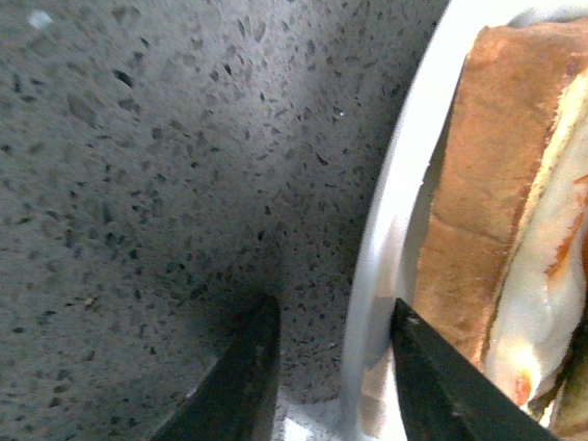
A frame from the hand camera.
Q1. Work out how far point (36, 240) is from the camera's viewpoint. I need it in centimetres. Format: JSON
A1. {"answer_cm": 6.1}

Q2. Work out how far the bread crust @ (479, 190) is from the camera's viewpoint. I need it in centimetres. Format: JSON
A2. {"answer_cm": 8.7}

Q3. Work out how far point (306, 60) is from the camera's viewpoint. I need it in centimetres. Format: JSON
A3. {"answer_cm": 8.4}

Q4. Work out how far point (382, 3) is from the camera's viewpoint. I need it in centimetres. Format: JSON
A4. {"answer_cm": 9.2}

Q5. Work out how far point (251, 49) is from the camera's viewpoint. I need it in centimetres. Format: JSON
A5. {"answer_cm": 7.5}

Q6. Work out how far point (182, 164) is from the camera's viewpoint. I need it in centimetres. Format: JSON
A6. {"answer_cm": 7.3}

